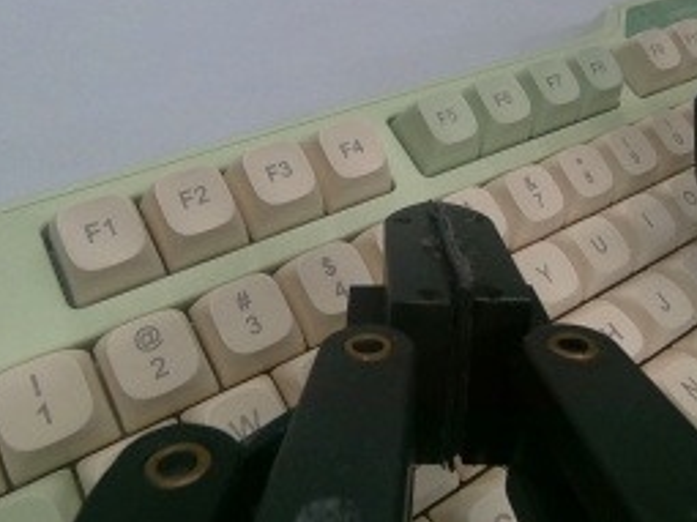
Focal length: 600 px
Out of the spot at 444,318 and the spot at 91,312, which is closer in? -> spot at 444,318
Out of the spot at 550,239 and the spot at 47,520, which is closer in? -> spot at 47,520
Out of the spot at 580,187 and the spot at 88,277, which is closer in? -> spot at 88,277
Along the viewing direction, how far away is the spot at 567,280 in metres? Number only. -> 0.136
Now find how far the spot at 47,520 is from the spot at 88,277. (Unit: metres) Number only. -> 0.042
